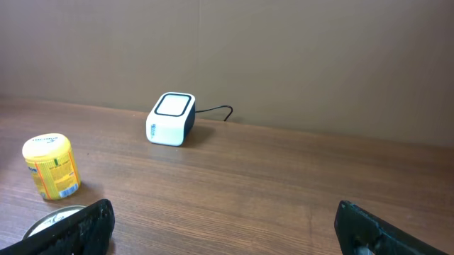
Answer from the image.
To move the view from the small yellow can at <47, 154> over to the white barcode scanner, should the frame pan right or left?
Answer:
right
If the picture were rotated 270 degrees clockwise, would the white barcode scanner appear above or below the silver tin can at <50, 218>?
Answer:
above
If a photographer sorted just the silver tin can at <50, 218> and the white barcode scanner into near and far layers, would the white barcode scanner go in the background or the foreground?
Answer:
the background
If the rule is 'grab the white barcode scanner unless it is closer to the camera than the silver tin can at <50, 218>', should the white barcode scanner be grabbed?
Answer:
yes
Turning the image 90 degrees counterclockwise, in which half would the small yellow can at <47, 154> land, bottom or top?
Answer:
bottom
The silver tin can at <50, 218> would end up on which side, right or left, if the picture were turned through 180°?
Answer:
right
